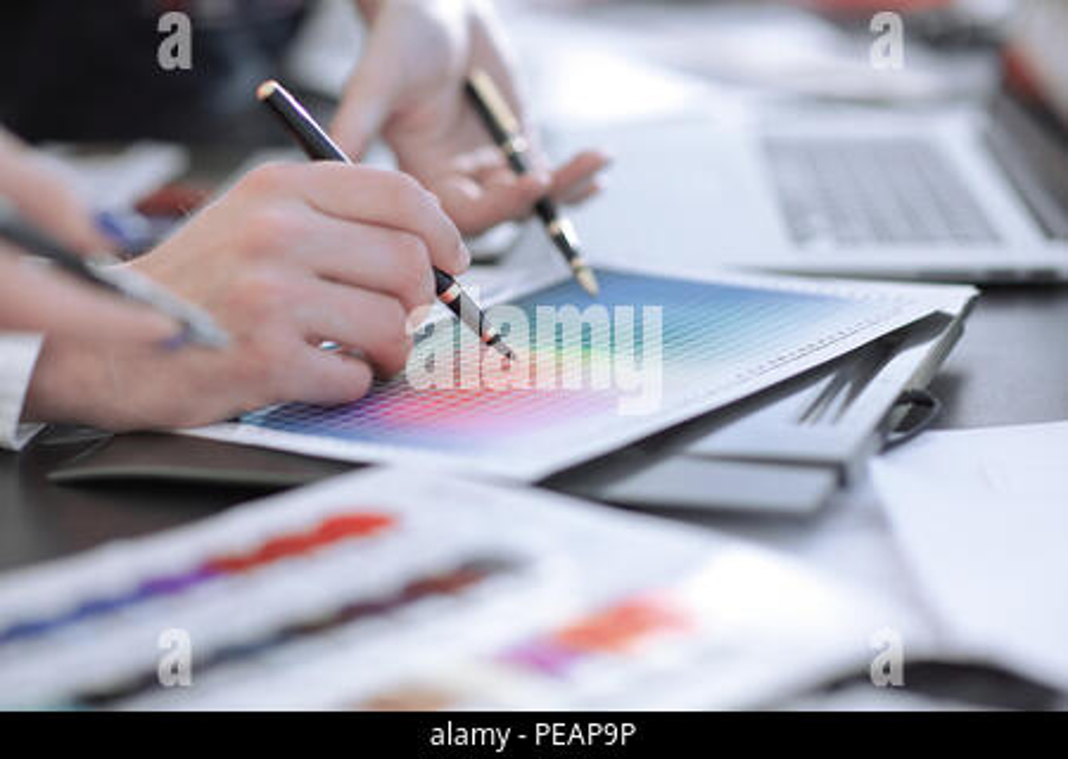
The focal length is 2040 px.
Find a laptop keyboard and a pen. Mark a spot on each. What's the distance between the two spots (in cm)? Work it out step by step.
Laptop keyboard: at (872, 193), depth: about 103.0 cm
Pen: at (335, 152), depth: about 78.4 cm
Difference in the image plane: about 24.7 cm
Depth difference = 103.0 - 78.4 = 24.6 cm
Straight-line distance = sqrt(difference in the image plane^2 + depth difference^2) = sqrt(24.7^2 + 24.6^2) = 34.9 cm
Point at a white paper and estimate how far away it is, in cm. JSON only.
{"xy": [646, 423], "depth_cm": 68.0}
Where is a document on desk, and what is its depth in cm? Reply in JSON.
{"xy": [589, 371], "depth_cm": 73.4}
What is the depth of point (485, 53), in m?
1.05
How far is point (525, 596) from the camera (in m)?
0.58
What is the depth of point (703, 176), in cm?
107.2
